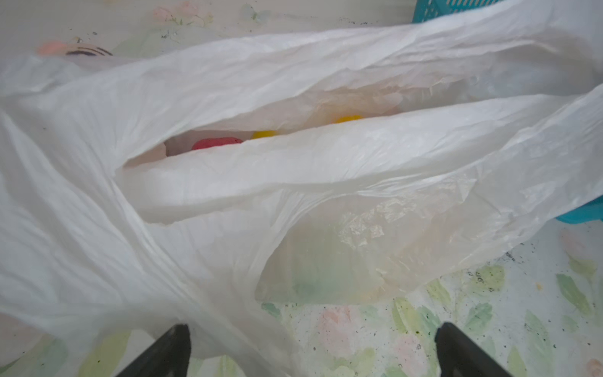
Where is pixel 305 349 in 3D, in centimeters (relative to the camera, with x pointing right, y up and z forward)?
(0.4, -14.4, 24.1)

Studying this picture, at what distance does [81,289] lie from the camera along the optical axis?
96mm

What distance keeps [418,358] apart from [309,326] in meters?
0.112

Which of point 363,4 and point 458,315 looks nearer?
point 458,315

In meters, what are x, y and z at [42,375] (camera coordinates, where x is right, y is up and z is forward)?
(-0.205, -0.140, 0.212)

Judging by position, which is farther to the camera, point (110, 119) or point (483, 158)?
point (483, 158)

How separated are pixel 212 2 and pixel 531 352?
60.0 centimetres

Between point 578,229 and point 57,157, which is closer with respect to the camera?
point 57,157

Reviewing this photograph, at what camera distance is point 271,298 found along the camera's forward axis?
0.255 metres

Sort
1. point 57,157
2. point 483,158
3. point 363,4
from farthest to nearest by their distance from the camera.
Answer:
point 363,4 → point 483,158 → point 57,157

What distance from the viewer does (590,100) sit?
114 mm

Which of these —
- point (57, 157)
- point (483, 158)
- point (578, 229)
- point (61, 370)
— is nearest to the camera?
point (57, 157)

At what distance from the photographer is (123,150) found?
0.104 m

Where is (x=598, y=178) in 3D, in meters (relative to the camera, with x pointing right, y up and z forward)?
(0.155, 0.005, 0.126)

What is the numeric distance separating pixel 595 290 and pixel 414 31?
40.0 centimetres

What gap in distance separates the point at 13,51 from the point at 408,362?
1.822 ft

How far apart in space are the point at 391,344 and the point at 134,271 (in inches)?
9.54

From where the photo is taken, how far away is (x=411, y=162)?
12.4 centimetres

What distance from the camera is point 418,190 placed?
5.49 inches

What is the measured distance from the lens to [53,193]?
8.8 centimetres

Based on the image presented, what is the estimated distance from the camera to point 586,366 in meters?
0.255

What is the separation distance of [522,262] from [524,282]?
0.86 inches

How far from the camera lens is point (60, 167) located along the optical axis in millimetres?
95
